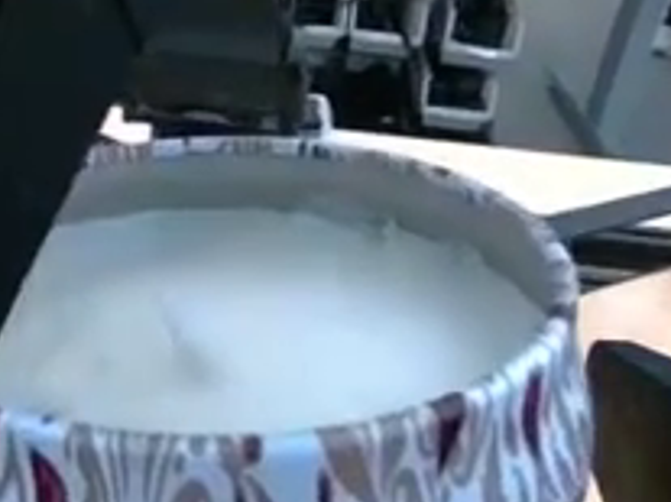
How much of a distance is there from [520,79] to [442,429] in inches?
108.16

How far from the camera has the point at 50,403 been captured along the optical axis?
9.4 centimetres

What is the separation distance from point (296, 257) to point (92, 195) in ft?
0.07

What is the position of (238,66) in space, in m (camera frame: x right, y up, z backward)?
(-0.046, 0.084, -0.476)

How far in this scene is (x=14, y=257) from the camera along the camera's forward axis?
0.08 m

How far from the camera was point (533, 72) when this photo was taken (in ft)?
9.17

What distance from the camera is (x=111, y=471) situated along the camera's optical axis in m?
0.07

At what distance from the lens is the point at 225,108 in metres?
0.49

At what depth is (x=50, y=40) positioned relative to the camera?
7.1 cm

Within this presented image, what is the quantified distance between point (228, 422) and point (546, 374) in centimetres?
2.9

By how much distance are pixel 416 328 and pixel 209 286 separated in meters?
0.02

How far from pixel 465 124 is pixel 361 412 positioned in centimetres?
211.9

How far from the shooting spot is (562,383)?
0.275ft

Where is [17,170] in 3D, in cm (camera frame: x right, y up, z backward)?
(-2.3, 0.6, -7.4)

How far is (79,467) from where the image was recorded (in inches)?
2.63

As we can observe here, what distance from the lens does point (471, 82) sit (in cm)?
222.9

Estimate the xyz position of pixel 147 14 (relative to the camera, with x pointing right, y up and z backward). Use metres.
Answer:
(-0.014, 0.017, -0.074)
